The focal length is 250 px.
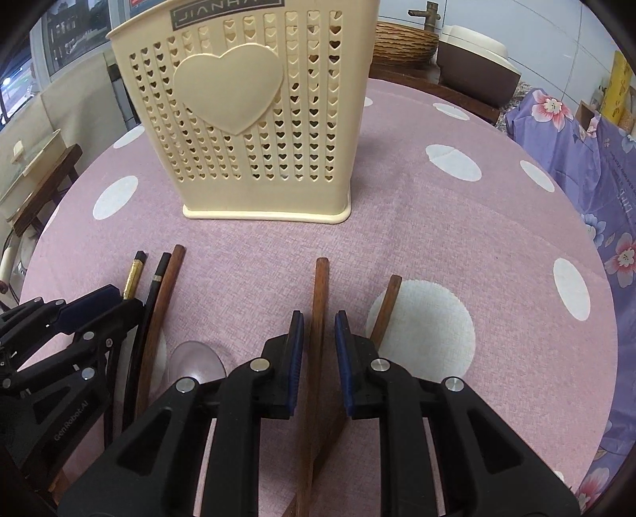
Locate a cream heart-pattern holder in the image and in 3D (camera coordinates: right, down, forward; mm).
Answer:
(247, 119), at (-36, -70, 106)

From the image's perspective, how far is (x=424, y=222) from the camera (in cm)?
17.3

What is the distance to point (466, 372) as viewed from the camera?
111 mm

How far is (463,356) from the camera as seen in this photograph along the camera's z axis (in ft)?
0.381

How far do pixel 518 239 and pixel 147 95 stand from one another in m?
0.295

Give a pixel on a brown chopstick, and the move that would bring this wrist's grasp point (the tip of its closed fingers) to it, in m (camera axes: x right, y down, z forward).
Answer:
(321, 278), offset (0.000, -0.024, 0.012)

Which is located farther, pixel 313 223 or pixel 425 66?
pixel 425 66

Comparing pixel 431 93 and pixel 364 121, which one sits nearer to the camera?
pixel 364 121

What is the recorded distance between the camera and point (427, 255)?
156 mm

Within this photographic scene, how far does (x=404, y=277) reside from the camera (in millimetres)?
147

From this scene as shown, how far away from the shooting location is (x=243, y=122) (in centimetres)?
10.7

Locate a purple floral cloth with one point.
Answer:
(596, 167)

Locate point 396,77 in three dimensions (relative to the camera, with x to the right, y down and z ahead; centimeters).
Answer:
(20.2, -46.5, 48.4)

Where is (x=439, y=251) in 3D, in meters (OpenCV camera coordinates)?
(0.086, -0.003, 0.158)

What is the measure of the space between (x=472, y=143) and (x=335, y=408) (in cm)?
34.5

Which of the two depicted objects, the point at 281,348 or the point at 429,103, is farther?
the point at 429,103

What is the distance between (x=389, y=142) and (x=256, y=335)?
23.1 cm

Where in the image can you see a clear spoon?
(195, 360)

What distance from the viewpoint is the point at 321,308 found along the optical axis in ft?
0.430

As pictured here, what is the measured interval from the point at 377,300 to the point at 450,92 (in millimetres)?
616

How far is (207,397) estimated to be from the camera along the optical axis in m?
0.064
